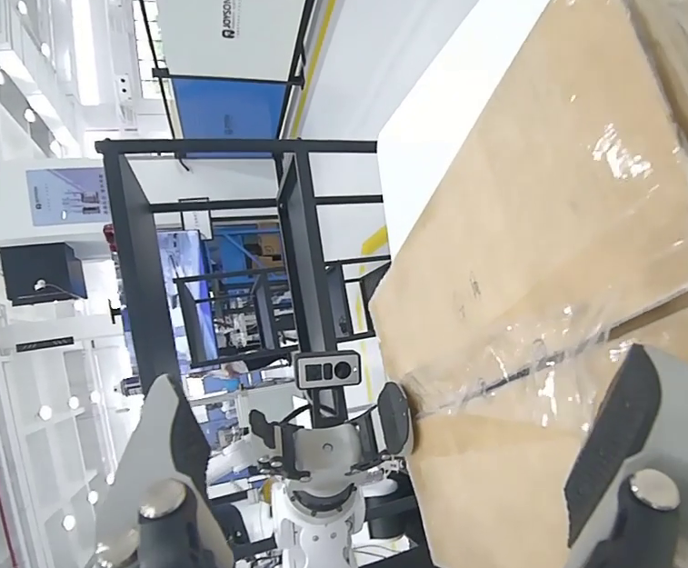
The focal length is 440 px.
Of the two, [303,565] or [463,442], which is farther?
[303,565]

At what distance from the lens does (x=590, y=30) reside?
133mm

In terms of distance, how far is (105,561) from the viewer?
0.076 meters

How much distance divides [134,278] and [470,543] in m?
0.702

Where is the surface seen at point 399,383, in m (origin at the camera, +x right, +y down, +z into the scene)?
(0.043, 0.084, 0.344)

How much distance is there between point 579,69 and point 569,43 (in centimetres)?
1.1

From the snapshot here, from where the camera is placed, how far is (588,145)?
0.137m

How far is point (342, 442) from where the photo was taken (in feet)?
1.204

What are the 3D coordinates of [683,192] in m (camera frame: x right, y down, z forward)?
(0.091, -0.025, 0.105)

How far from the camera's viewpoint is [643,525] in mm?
59

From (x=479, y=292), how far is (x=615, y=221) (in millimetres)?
92

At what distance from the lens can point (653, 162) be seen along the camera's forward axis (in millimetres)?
114

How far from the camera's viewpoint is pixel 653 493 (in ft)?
0.202

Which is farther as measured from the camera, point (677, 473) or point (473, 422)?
point (473, 422)

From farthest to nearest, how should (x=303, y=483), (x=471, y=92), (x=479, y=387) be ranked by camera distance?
1. (x=471, y=92)
2. (x=303, y=483)
3. (x=479, y=387)

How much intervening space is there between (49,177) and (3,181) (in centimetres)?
27.8

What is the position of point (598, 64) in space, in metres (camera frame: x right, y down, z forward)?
(0.080, -0.070, 0.130)

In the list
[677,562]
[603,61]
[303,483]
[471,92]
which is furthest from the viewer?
[471,92]

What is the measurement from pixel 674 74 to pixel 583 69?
0.107 ft

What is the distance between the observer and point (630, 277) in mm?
124

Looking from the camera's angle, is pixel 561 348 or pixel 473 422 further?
pixel 473 422

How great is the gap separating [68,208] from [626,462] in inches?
150.38

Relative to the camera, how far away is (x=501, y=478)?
0.696 feet
